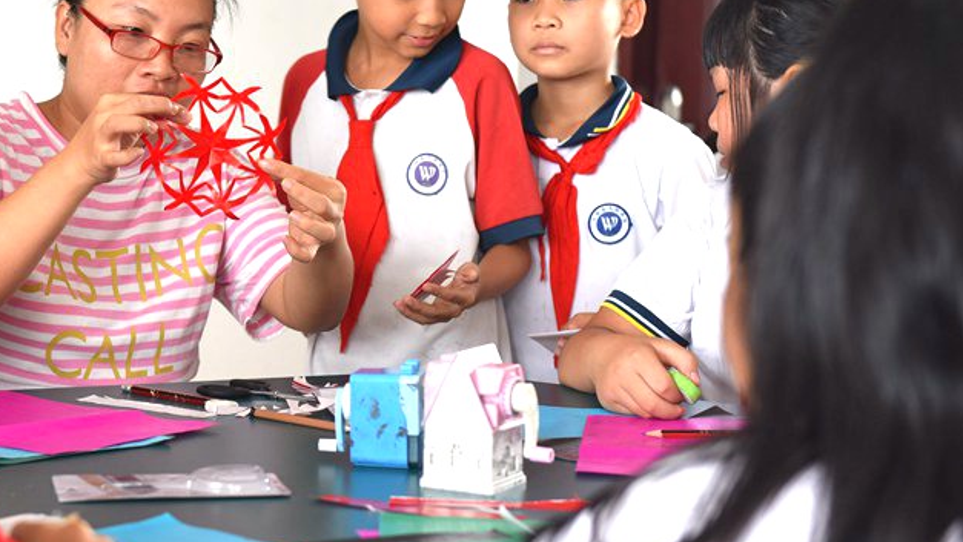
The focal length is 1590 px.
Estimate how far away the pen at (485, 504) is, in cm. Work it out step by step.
Edges: (388, 503), (583, 503)
Physical size parallel to the image plane ≈ 18.8 cm
Apparent size = 583 - 388 = 195 px
Depth = focal length × physical size / apparent size = 1590 × 18.8 / 195 = 153.3 cm
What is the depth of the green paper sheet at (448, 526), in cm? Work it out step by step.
Edges: (378, 523), (539, 525)
Physical size parallel to the image plane ≈ 14.9 cm
Apparent size = √((539 - 378)² + (525 - 523)²) = 161 px
Depth = focal length × physical size / apparent size = 1590 × 14.9 / 161 = 147.1 cm
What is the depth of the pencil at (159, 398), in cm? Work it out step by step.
Edges: (121, 389), (205, 403)
Physical size parallel to the image plane ≈ 10.6 cm
Apparent size = √((205 - 121)² + (403 - 389)²) = 85 px
Depth = focal length × physical size / apparent size = 1590 × 10.6 / 85 = 198.3 cm
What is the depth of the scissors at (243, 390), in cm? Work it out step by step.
Edges: (197, 390), (293, 388)
Physical size parallel to the image plane ≈ 12.2 cm
Apparent size = √((293 - 197)² + (390 - 388)²) = 96 px
Depth = focal length × physical size / apparent size = 1590 × 12.2 / 96 = 202.1 cm
